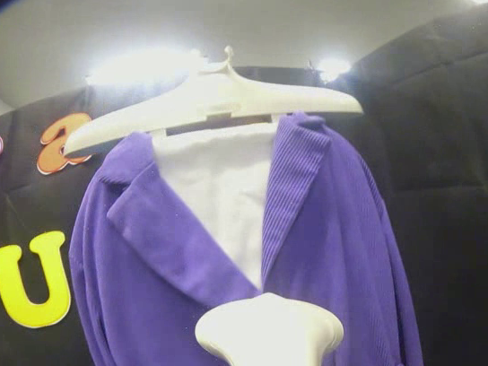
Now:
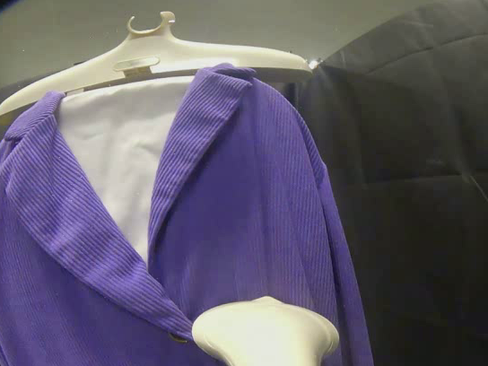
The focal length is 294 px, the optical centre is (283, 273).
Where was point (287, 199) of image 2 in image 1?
[362, 236]
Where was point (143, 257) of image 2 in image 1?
[259, 289]
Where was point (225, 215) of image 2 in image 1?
[321, 252]
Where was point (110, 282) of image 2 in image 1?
hidden
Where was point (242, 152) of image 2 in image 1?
[328, 200]
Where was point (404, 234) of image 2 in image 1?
[433, 239]
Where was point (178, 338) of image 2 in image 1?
hidden
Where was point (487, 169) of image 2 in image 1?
out of view
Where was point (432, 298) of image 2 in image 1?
[460, 294]
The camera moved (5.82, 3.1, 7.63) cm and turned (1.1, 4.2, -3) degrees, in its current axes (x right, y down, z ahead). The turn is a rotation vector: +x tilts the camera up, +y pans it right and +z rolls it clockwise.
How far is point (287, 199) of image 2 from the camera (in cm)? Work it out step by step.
Match in image 1: (362, 236)
Lens distortion: too large to triangulate
Estimated depth ≈ 22.0 cm
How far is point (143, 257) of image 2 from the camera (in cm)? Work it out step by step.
Match in image 1: (259, 289)
Lens distortion: too large to triangulate
Estimated depth ≈ 19.5 cm
